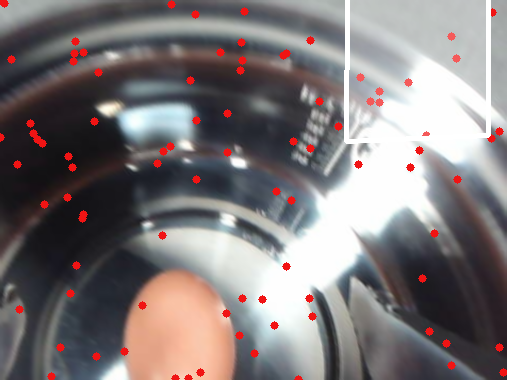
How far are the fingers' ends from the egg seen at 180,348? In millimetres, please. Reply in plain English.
The distance separating the egg seen at 180,348 from the fingertips is 43 mm.
